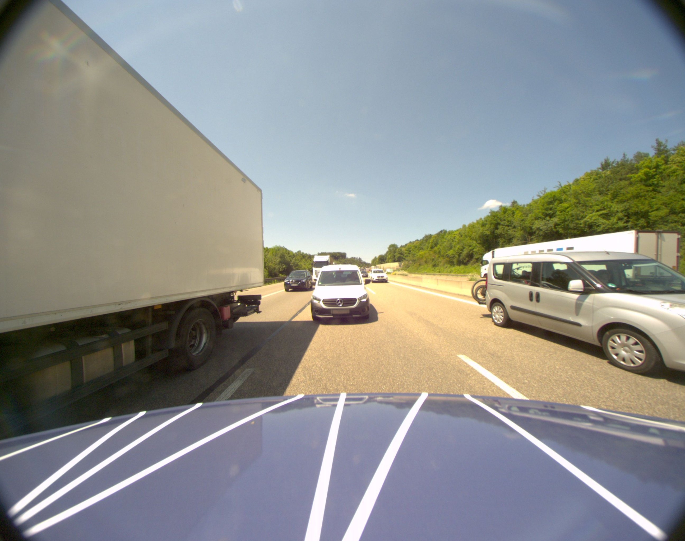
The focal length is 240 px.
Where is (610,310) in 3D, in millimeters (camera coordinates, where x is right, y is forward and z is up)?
(3973, 3580, -555)

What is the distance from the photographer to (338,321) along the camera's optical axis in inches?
312

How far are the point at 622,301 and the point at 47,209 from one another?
23.7 feet

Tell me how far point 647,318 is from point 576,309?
0.78 meters

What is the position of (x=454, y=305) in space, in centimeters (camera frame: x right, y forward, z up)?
(494, 1074, -144)

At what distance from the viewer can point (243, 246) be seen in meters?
5.68

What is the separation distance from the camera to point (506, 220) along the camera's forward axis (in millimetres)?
54006

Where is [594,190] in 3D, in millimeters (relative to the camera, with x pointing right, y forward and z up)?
(42354, 40637, 13904)

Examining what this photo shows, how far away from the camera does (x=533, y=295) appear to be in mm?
4905

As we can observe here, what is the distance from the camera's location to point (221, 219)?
4.72 meters

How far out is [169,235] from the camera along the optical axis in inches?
131

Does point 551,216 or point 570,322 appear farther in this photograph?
point 551,216

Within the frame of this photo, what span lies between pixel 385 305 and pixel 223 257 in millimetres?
7952

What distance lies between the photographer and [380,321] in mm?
7839

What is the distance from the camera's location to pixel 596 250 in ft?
55.2

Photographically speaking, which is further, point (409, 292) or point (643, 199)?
point (643, 199)

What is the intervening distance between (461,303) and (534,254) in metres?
17.0

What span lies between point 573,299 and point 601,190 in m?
49.5

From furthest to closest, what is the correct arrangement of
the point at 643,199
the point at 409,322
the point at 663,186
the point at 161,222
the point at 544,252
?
the point at 643,199
the point at 663,186
the point at 544,252
the point at 409,322
the point at 161,222

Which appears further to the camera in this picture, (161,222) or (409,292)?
(409,292)

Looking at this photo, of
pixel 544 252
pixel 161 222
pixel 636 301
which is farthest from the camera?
pixel 544 252

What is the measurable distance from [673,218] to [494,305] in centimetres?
3757

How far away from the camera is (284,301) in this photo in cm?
1390
